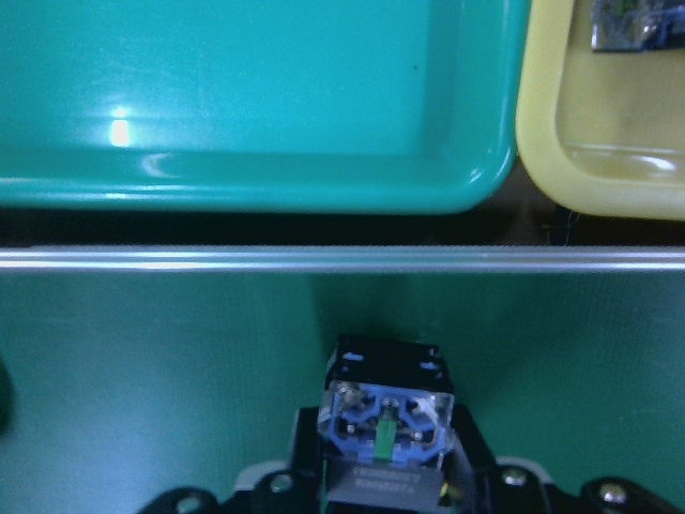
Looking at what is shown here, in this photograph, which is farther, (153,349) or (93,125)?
(93,125)

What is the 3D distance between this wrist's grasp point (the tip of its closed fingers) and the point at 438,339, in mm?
36

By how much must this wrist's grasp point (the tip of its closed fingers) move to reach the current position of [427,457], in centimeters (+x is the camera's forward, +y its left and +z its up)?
(-2.7, -1.0, 0.4)

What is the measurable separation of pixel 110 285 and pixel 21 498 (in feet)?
0.30

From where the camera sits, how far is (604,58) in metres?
0.20

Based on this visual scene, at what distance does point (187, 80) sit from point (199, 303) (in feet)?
0.33

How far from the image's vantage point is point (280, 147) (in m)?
0.21

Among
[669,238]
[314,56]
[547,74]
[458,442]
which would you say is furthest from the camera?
[669,238]

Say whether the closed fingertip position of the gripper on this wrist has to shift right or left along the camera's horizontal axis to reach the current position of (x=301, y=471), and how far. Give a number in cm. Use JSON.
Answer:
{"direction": "left", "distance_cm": 2.2}

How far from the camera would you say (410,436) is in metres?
0.13

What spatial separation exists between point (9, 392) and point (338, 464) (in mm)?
115

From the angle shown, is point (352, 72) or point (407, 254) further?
point (352, 72)

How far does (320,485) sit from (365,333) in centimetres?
4.7

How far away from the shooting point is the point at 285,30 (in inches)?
7.83

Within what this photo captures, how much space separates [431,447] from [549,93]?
129mm

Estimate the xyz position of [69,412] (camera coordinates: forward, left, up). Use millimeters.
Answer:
(167, 93, -52)

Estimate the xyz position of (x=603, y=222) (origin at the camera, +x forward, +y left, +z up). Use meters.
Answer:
(0.220, -0.114, 0.015)

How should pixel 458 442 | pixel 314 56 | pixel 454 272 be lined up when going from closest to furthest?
pixel 458 442 → pixel 454 272 → pixel 314 56

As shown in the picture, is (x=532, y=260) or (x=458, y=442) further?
(x=532, y=260)

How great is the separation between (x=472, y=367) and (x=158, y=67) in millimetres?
168

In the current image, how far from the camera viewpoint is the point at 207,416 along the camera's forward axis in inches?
6.59

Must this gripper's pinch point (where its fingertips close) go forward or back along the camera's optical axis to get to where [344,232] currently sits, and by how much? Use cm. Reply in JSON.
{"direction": "forward", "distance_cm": 6.0}

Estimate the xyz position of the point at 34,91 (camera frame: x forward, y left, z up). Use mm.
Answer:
(204, 128, 68)

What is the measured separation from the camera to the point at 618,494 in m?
0.10

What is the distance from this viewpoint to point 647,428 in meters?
0.17

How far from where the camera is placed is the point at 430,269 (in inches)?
6.07

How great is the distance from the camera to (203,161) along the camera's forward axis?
0.677ft
